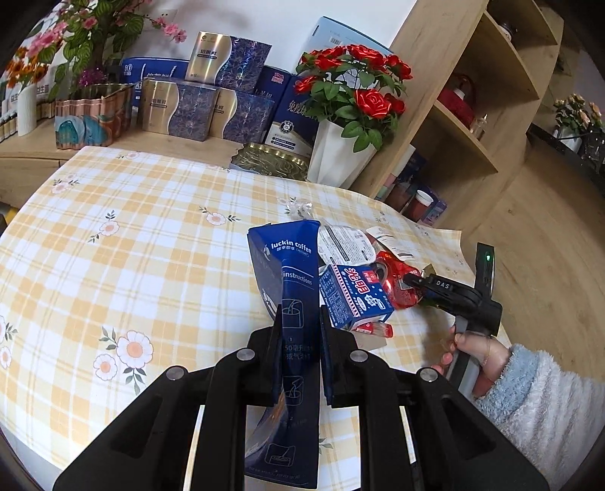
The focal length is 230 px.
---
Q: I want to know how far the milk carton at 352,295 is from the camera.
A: 28.8 cm
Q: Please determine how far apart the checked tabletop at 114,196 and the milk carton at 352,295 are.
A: 39.2 cm
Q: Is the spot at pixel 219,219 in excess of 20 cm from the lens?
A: yes
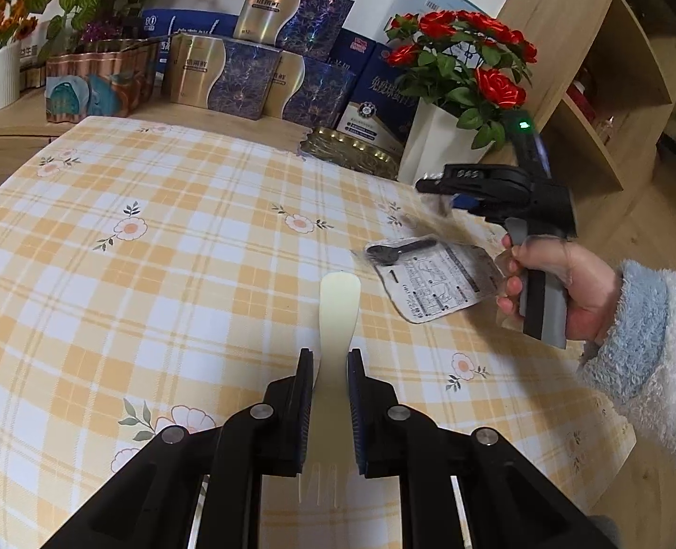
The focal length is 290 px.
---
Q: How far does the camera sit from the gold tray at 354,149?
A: 62.6 cm
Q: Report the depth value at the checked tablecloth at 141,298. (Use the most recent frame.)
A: 16.9 cm
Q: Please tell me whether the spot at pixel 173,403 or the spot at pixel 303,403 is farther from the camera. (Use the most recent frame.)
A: the spot at pixel 173,403
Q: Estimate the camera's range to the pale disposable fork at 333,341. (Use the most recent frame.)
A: 14.4 cm
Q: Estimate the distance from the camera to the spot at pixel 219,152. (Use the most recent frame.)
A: 33.9 cm
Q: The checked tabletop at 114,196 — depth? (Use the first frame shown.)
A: 27.6 cm
